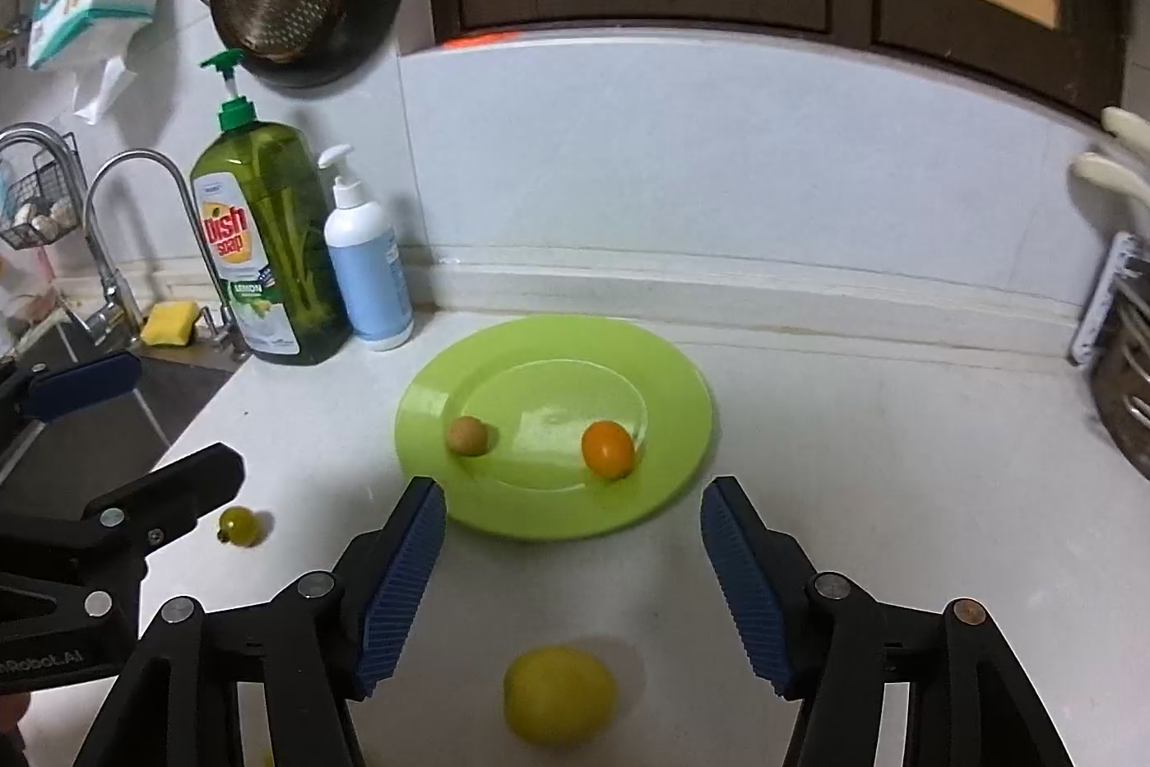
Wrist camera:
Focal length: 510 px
Which horizontal direction in the camera image points from the dish soap bottle near <261, 206> toward the small orange fruit near <609, 448>: right or left? right
If the two objects switched spots, which would shift left in the camera's view, the small orange fruit near <609, 448> or the dish soap bottle near <261, 206>? the small orange fruit
Would the dish soap bottle near <261, 206> have a smaller row number than the small orange fruit near <609, 448> in an image array where row 0 is the top? yes
